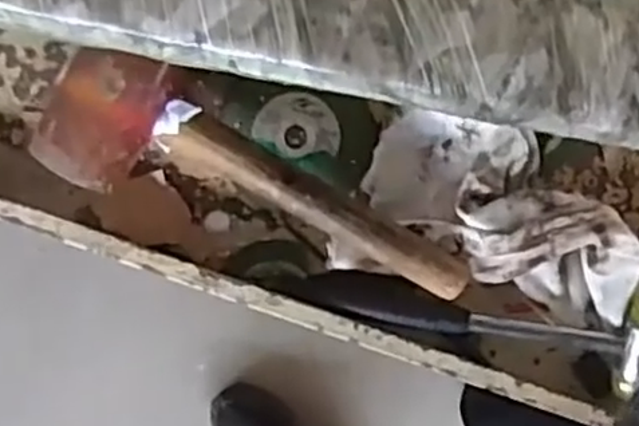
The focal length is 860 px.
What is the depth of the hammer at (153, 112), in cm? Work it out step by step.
Edges: (29, 140), (470, 277)
True span across the line of sight ≈ 29.6 cm
Span in pixels = sqrt((470 - 29)^2 + (277 - 140)^2) = 462 px
Distance from the camera = focal length * true span / span in pixels = 860 * 29.6 / 462 = 55.1 cm
